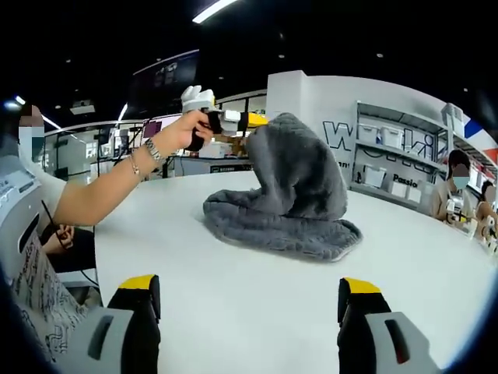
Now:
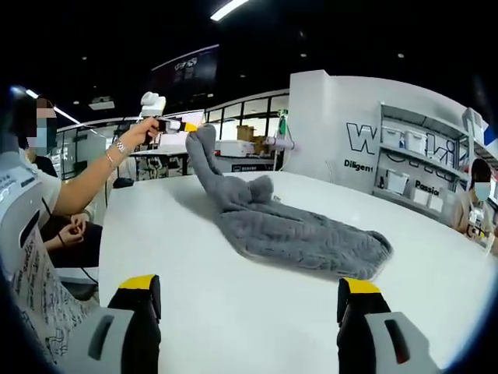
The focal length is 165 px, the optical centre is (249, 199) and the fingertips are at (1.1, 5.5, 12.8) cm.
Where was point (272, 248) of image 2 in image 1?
[245, 234]
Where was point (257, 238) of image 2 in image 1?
[234, 227]
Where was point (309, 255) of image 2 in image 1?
[276, 238]
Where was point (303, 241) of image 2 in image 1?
[274, 230]
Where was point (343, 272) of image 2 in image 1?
[308, 252]
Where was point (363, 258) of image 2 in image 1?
[332, 243]
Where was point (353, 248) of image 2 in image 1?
[322, 235]
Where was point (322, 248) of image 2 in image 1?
[291, 235]
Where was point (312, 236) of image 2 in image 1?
[283, 225]
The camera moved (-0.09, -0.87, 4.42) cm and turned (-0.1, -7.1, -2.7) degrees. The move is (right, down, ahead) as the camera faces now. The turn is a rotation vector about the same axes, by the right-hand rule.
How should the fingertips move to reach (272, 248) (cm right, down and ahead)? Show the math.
Same point in image 1: (245, 234)
Lens distortion: too large to triangulate
Estimated depth ≈ 25.0 cm
Right of the camera ≈ 3.6 cm
Down from the camera ≈ 7.7 cm
From the fingertips = (right, down, depth) − fingertips = (3.6, 7.7, 25.0) − (1.1, 5.5, 12.8) = (2.5, 2.2, 12.2) cm
Between the fingers? no
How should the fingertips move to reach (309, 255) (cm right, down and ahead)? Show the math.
Same point in image 1: (276, 238)
Lens distortion: too large to triangulate
Estimated depth ≈ 23.6 cm
Right of the camera ≈ 9.4 cm
Down from the camera ≈ 8.7 cm
From the fingertips = (right, down, depth) − fingertips = (9.4, 8.7, 23.6) − (1.1, 5.5, 12.8) = (8.3, 3.2, 10.8) cm
Between the fingers? no
